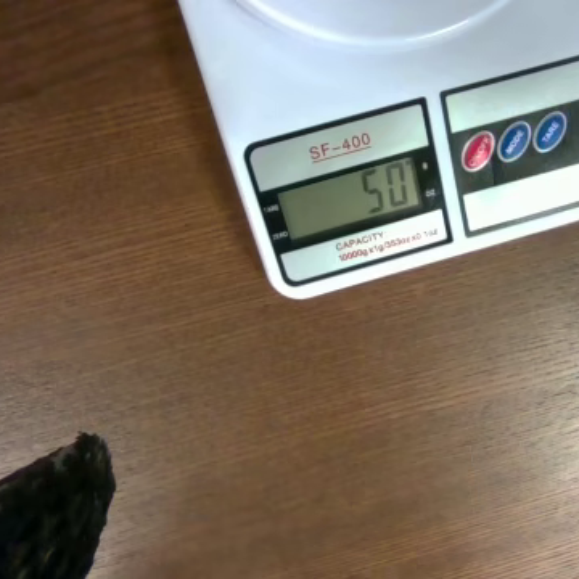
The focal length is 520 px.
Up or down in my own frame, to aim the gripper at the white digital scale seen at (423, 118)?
For pointing at the white digital scale seen at (423, 118), the required vertical shift in the gripper's own frame is up.
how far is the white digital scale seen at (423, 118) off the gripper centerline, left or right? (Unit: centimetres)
Estimate: 2.1 cm right.
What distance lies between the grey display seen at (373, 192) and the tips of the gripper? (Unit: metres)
About 0.124 m from the grey display seen at (373, 192).
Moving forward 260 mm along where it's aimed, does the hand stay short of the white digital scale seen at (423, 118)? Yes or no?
No
